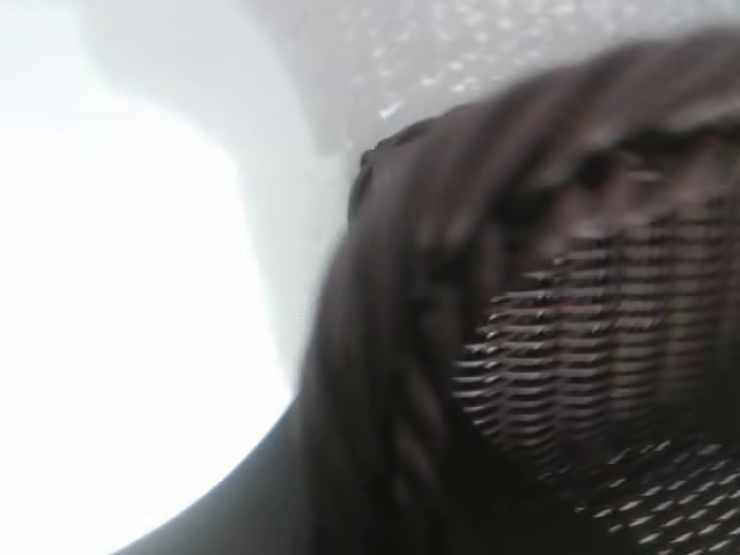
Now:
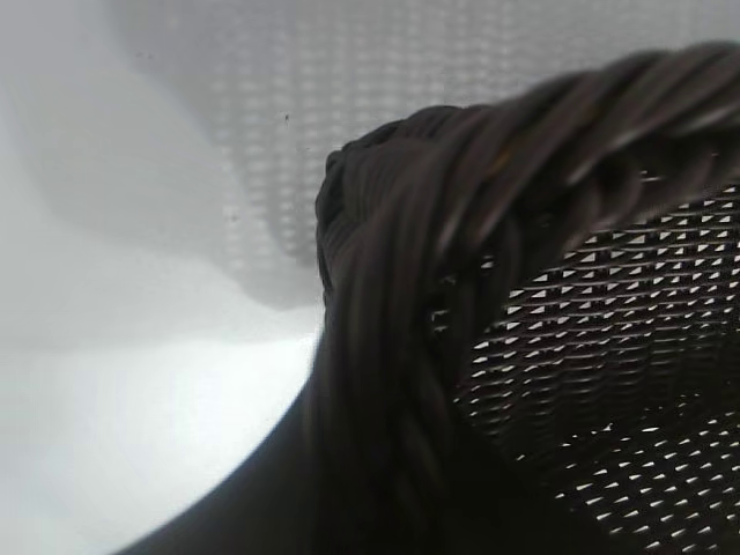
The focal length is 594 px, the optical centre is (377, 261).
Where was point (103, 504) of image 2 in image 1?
out of view
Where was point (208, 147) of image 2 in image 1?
[326, 147]
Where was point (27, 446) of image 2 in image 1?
out of view
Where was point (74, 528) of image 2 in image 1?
out of view
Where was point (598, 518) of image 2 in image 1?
on the gripper
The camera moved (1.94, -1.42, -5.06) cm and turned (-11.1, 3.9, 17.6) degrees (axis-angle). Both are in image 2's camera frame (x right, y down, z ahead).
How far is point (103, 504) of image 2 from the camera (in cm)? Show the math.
In image 1: out of view, so can't triangulate
Estimated depth: about 24.5 cm
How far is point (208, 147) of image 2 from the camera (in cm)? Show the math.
In image 1: (326, 147)
Lens distortion: small
With the camera's turn undone = (326, 147) rotated by (11.1, -3.9, -17.6) degrees = (229, 51)
Shift in y = 51 - 147 = -96 px
Pixels from centre = 51 - 261 = -210 px
Depth = (focal length * move down - pixels from centre * move ahead) / shift = (594 * (-1.42) - (-210) * (-5.06)) / (-96) = (-843.48 - 1062.6) / (-96) = -1906.08 / (-96) = 19.9 cm
